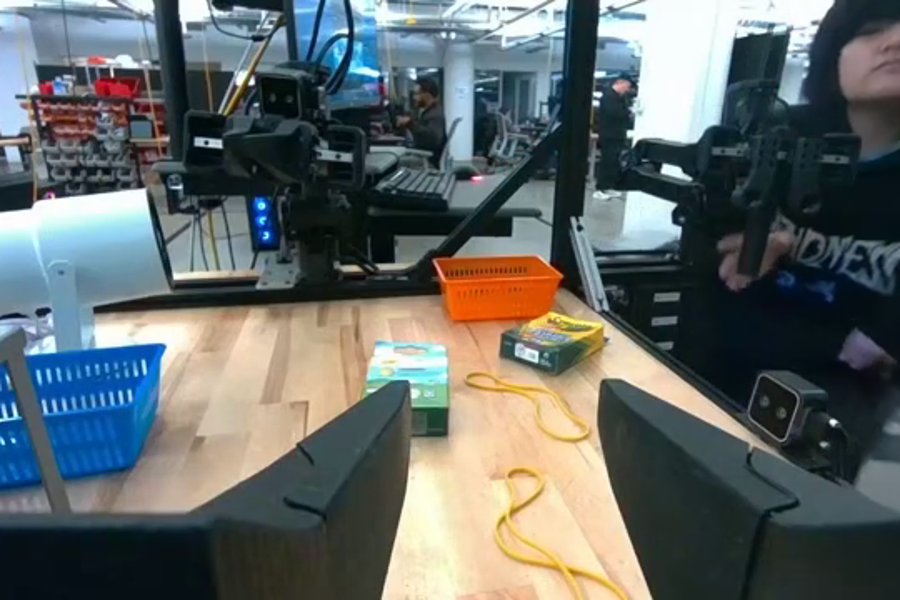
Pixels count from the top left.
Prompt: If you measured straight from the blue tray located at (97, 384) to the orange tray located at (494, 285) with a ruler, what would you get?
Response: 42.5 cm

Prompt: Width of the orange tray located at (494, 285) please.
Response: 14.9 cm

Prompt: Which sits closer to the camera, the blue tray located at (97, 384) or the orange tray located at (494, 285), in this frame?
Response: the blue tray

